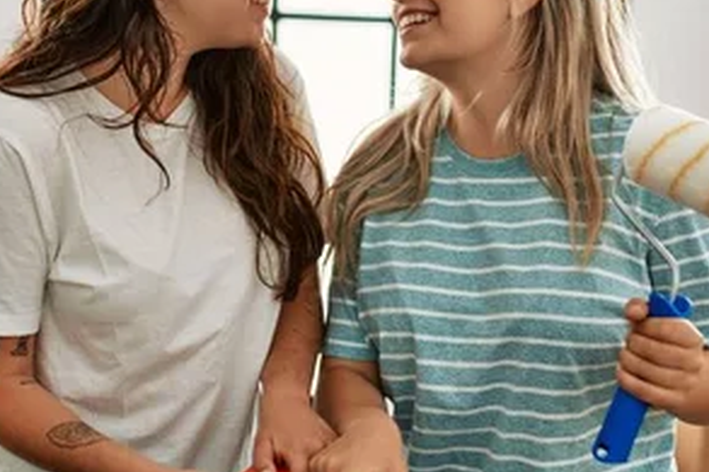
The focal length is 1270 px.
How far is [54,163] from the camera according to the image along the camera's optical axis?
1.12 metres

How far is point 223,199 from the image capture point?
3.96 feet

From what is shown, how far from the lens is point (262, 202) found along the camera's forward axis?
1216 millimetres

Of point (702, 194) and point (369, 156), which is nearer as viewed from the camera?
point (702, 194)

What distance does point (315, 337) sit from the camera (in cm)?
126

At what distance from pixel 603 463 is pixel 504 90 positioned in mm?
361

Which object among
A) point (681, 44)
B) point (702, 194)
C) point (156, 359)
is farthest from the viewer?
point (681, 44)

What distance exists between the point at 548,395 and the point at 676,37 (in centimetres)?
213

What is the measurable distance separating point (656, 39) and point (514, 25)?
1.98m

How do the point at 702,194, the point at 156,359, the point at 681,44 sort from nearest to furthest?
the point at 702,194, the point at 156,359, the point at 681,44

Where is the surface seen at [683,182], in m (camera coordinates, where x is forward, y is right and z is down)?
(1.00, 0.26, -0.04)

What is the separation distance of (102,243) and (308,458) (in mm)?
265

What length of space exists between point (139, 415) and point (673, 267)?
0.50 m

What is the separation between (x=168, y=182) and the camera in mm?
1176

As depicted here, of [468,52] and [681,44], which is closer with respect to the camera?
[468,52]

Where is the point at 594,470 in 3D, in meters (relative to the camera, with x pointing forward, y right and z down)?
(1.16, 0.22, 0.21)

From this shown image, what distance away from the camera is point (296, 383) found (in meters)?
1.23

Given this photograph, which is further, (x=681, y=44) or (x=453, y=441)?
(x=681, y=44)

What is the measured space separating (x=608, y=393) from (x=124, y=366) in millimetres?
441

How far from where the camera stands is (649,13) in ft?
10.0

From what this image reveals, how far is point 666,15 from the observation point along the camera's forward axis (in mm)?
3063

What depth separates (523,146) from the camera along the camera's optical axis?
3.84 feet

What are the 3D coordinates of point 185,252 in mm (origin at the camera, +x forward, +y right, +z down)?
(1165, -153, 15)
